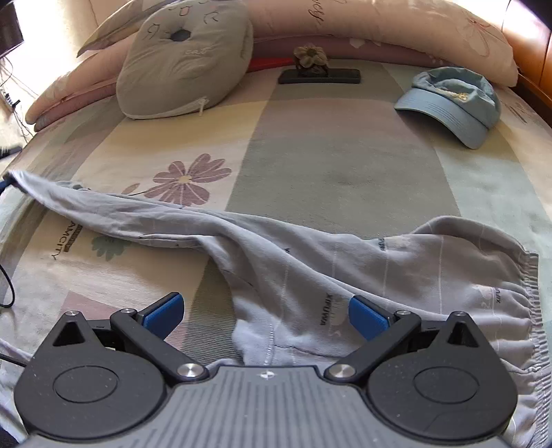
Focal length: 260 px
Input: How far does pixel (97, 284) lie from the point of view of this shot (centimetres)?
Output: 22.5 centimeters.
Input: Which sits in front relative to the camera, pixel (393, 107) or pixel (282, 93)?
Output: Pixel (393, 107).
Input: Let me know whether pixel (435, 154) is farther from the camera than 20 centimeters.
Output: Yes.
